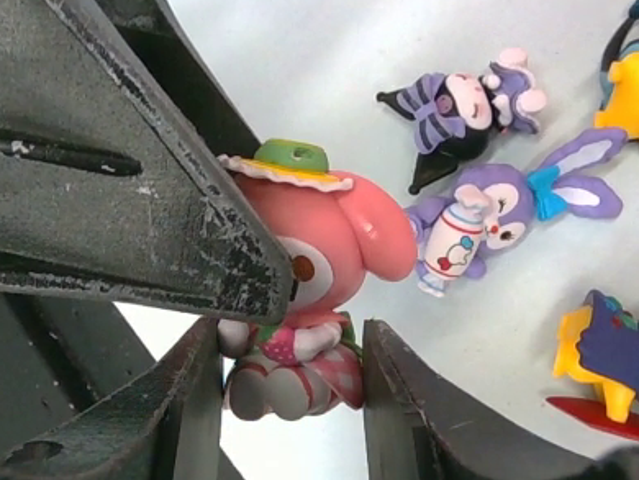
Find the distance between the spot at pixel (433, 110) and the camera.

25.4 centimeters.

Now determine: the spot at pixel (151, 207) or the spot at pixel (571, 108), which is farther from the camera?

The spot at pixel (571, 108).

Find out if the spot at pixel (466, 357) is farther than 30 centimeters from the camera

Nope.

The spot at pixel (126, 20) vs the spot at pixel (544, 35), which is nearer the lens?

The spot at pixel (126, 20).

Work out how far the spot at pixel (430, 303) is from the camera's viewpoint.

26.5 centimeters.

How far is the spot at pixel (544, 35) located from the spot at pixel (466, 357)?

14.8 centimeters.

